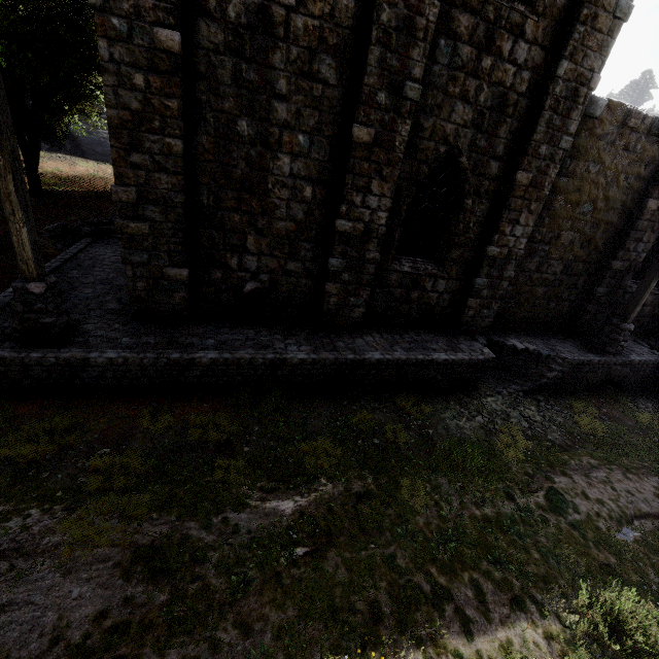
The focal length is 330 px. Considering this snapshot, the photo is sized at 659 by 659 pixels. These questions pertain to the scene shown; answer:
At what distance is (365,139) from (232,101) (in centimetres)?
284

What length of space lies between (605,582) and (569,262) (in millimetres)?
9355

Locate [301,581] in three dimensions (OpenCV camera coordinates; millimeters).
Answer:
(-390, 3468, 4539)

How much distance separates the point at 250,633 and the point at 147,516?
7.01ft

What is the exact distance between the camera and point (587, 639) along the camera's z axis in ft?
15.2

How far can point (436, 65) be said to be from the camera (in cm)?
722

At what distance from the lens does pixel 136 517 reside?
188 inches

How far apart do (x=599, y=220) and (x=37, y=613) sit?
603 inches

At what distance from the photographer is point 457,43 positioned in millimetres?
7145

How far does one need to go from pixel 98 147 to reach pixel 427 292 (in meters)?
31.1

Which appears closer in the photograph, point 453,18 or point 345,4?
point 345,4

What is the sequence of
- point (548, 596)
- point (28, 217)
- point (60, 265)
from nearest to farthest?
1. point (548, 596)
2. point (28, 217)
3. point (60, 265)

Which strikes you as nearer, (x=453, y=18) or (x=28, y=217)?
(x=28, y=217)

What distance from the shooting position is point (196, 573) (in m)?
4.37

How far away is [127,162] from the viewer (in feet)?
21.3

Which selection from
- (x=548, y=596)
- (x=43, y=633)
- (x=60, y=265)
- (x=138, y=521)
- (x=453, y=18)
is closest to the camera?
(x=43, y=633)

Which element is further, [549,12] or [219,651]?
[549,12]

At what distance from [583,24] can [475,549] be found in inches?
438

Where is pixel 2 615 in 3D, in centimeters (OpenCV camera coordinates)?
(-360, 315, 363)

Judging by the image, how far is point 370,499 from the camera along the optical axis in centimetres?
588

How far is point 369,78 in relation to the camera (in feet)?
22.1

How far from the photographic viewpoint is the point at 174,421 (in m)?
6.56

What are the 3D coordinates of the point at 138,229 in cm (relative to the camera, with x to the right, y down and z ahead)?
(-411, -216, 708)
